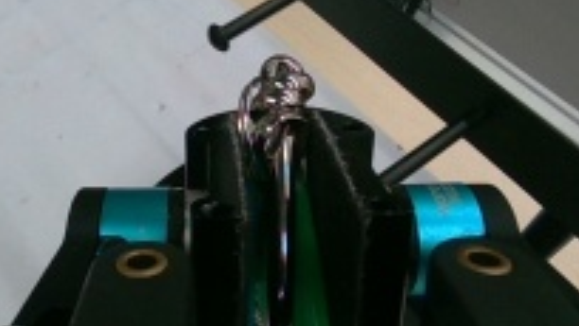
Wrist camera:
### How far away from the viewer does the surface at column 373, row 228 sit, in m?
0.079 m or so.

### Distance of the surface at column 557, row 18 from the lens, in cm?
It's roughly 133.5 cm from the lens.

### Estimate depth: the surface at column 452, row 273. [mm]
It's 70 mm away.

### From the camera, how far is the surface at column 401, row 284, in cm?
I'd say 8.2 cm.

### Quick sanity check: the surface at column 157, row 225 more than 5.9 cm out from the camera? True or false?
True

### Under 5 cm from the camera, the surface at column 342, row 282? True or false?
False

